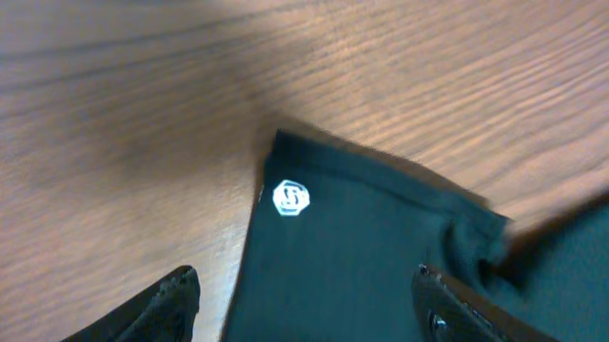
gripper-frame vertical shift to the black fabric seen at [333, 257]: Down 51 mm
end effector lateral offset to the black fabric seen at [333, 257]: Right 16 mm
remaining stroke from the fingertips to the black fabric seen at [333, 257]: 67 mm
